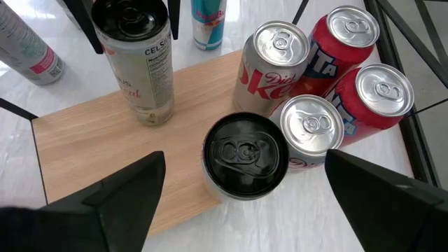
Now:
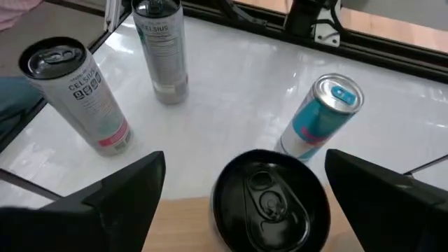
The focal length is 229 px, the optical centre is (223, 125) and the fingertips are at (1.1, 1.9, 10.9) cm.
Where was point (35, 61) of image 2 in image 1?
out of view
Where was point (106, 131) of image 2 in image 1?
[33, 55]
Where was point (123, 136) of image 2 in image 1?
[53, 62]
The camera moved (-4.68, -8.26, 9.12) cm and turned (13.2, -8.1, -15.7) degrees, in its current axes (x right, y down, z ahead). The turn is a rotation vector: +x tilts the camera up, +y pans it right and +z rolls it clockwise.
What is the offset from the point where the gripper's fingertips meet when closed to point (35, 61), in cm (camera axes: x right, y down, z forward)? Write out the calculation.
In image 1: out of view, so can't triangulate
Depth by eye ~ 19.6 cm
Right of the camera ~ -16.4 cm
Down from the camera ~ -5.6 cm
Offset = (right, down, depth) - fingertips = (-16.4, -5.6, 19.6) - (1.1, 1.9, 10.9) = (-17.5, -7.5, 8.7) cm
Between the fingers? no
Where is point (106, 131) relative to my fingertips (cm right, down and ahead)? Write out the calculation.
In image 1: (33, 55)
Lens distortion: small
Without the rotation = (33, 55) rotated by (-13.2, 8.1, 15.7) degrees = (106, 76)
Shift in y = 76 - 131 = -55 px
Pixels from centre = 76 - 125 = -49 px
Depth = (focal length * move down - pixels from centre * move ahead) / shift = (229 * (-8.26) - (-49) * 9.12) / (-55) = (-1891.54 - (-446.88)) / (-55) = -1444.66 / (-55) = 26.3 cm
Right of the camera ~ -13.7 cm
Down from the camera ~ 0.7 cm
Offset = (right, down, depth) - fingertips = (-13.7, 0.7, 26.3) - (1.1, 1.9, 10.9) = (-14.8, -1.2, 15.4) cm
Between the fingers? no
